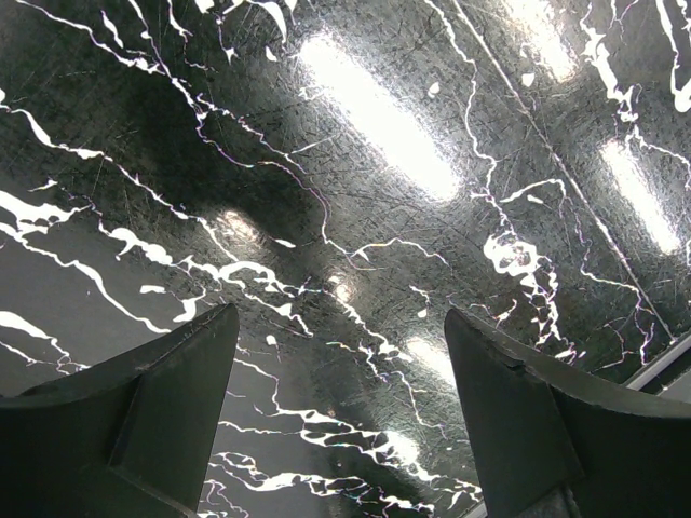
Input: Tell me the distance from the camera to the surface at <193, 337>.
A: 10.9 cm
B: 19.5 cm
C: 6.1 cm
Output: A
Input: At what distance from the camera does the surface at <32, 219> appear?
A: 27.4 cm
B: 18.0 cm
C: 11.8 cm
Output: B
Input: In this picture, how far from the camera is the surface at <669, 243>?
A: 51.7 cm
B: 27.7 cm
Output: B
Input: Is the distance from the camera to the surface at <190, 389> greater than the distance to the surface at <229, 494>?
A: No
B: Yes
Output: A
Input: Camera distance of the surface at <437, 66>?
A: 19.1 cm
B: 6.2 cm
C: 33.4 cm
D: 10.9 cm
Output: A
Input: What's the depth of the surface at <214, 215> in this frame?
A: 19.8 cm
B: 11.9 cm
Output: A
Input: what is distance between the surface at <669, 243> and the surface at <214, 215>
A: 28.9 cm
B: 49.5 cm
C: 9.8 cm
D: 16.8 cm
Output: A
